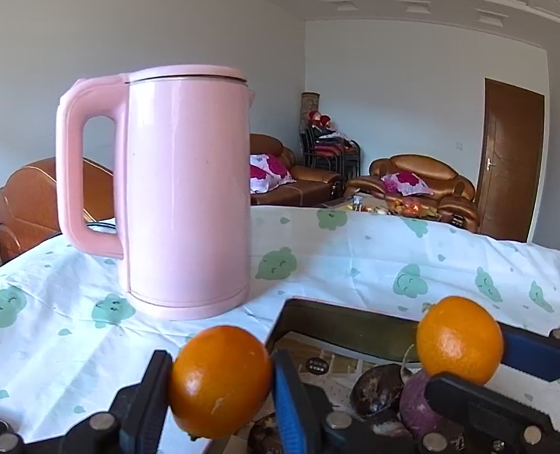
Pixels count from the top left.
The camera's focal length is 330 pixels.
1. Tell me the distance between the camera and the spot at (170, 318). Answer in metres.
0.281m.
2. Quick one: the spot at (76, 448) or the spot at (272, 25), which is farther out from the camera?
The spot at (272, 25).
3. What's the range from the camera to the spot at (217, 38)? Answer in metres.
3.012m.
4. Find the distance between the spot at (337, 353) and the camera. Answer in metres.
0.253m.
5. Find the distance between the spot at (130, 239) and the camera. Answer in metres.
0.275m.
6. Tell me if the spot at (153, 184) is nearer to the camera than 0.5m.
Yep.
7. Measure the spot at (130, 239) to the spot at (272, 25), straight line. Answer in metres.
4.379m.
